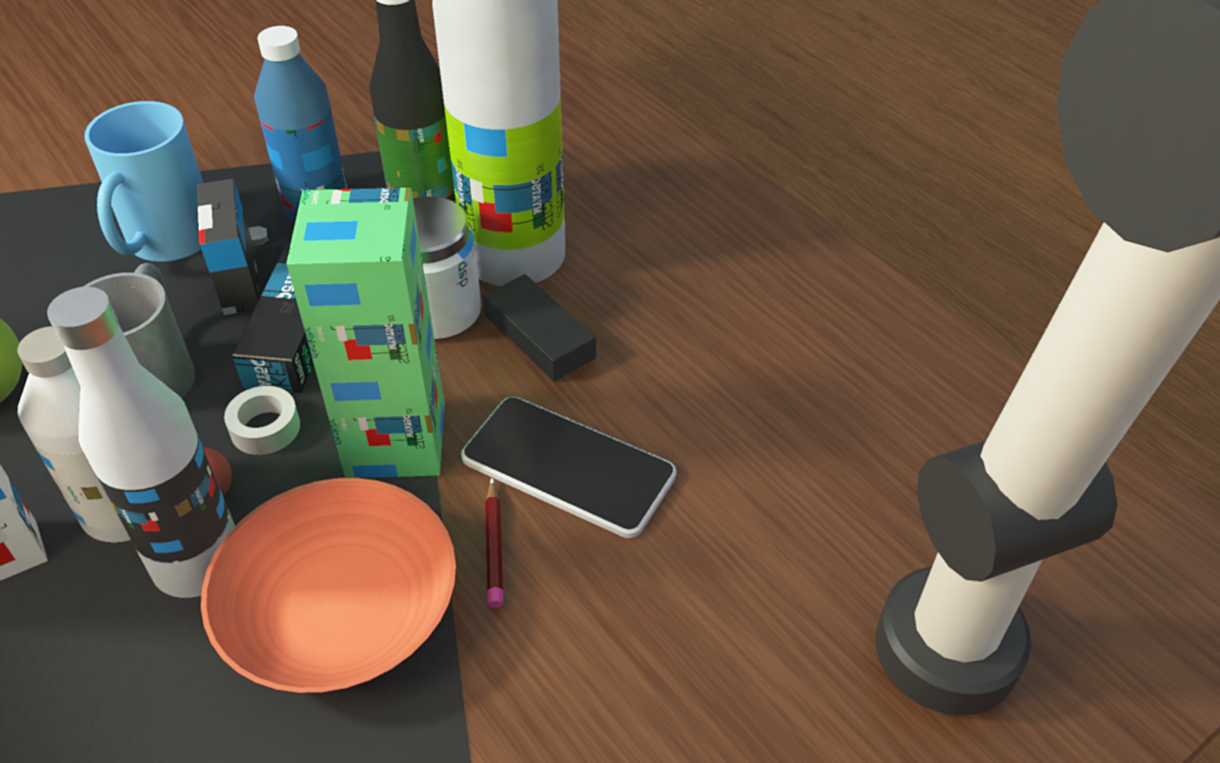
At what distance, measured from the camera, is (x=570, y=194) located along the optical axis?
3.337ft

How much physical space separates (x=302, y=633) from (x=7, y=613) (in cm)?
19.4

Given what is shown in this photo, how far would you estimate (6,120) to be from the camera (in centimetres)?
109.1

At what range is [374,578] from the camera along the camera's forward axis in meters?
0.733

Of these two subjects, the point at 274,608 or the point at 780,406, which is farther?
the point at 780,406

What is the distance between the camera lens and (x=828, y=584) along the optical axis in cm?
73.7

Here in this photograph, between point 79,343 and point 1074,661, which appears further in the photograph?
point 1074,661

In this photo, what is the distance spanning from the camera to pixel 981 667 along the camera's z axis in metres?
0.658

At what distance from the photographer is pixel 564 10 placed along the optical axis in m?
2.786

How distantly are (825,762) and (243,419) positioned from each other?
1.548 feet

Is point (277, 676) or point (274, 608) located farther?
point (274, 608)

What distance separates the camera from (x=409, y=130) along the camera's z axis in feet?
2.903

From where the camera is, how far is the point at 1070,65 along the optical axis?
30.0 cm

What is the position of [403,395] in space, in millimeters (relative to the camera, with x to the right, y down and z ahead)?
(-135, 9, 732)

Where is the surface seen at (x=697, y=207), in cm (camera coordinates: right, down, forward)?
(7.8, -15.6, 100.5)

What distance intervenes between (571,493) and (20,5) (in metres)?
0.924

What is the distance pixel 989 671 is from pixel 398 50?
1.970 feet
